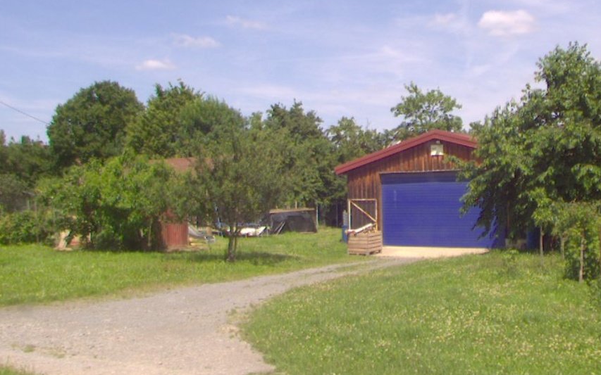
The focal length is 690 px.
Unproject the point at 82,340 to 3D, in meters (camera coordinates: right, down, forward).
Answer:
(-3.16, 2.17, 10.49)

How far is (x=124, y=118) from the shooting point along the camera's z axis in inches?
2527

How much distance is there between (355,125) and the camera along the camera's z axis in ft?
217

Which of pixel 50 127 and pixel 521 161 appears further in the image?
pixel 50 127

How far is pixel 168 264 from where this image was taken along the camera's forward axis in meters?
19.9

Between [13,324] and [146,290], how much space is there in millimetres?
4685

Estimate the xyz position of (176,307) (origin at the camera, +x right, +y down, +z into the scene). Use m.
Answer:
(-2.37, 2.26, 13.75)

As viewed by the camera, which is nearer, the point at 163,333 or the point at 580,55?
the point at 163,333

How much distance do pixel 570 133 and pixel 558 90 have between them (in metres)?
2.89

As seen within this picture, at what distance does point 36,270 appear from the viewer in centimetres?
1886

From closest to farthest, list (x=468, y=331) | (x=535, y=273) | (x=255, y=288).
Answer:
(x=468, y=331) < (x=535, y=273) < (x=255, y=288)

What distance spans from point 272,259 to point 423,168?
32.1 feet

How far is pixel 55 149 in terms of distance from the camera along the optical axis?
2525 inches

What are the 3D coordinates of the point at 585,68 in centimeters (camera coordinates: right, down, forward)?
(965, -388, 2263)

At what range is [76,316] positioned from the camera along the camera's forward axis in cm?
1291

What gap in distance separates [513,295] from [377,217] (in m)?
18.7

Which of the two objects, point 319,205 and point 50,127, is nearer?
point 319,205

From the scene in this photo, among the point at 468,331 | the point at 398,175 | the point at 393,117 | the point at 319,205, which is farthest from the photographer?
the point at 393,117

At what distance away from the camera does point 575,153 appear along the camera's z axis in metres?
21.7

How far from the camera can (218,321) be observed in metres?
11.8

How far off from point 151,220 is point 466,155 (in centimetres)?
1319

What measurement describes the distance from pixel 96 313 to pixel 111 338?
9.29ft

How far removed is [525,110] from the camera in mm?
23036
